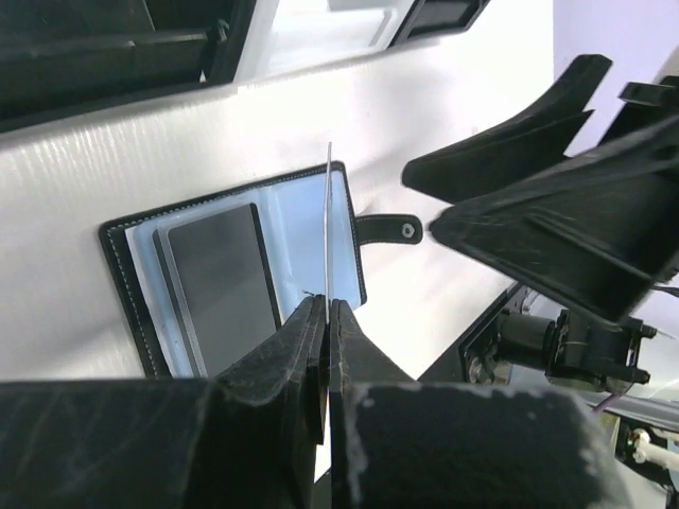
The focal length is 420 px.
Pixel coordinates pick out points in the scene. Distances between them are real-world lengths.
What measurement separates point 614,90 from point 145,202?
671mm

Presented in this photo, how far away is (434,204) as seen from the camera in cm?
37.7

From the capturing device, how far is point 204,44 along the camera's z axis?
0.15 m

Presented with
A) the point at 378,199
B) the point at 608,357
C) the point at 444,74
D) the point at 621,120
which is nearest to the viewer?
the point at 621,120

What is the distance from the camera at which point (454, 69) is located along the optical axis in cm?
38.3

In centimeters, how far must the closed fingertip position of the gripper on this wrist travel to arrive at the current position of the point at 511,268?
7.1

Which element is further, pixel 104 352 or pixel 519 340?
pixel 519 340

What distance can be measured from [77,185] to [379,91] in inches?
8.36

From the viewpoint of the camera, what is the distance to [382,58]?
0.30m

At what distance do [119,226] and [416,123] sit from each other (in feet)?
0.82

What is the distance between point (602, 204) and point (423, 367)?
10.70 inches

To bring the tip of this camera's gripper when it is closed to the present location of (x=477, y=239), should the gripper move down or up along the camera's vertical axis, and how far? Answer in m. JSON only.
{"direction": "up", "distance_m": 0.024}

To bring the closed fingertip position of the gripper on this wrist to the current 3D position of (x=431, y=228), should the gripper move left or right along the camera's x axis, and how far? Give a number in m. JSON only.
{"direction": "right", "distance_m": 0.038}

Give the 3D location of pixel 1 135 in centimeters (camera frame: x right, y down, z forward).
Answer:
(-12.3, -4.4, 14.7)

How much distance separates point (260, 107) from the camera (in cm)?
22.8

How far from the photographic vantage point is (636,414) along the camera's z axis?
603 millimetres

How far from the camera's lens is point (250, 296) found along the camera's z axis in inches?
8.86

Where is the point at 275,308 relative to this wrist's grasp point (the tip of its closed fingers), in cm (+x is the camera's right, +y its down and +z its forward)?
(-3.5, 1.2, 8.9)

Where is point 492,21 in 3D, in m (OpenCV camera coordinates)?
(0.158, -0.252, 0.438)

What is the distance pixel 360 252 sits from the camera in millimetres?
292

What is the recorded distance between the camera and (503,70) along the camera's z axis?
469 millimetres

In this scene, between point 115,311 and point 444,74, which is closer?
point 115,311

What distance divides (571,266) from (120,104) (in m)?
0.18

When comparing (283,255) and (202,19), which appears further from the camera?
(283,255)

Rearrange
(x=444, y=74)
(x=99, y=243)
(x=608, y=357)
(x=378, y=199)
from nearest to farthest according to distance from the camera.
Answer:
1. (x=99, y=243)
2. (x=378, y=199)
3. (x=444, y=74)
4. (x=608, y=357)

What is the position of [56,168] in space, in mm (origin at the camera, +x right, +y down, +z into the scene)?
(-112, -35, 160)

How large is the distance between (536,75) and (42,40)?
0.57 m
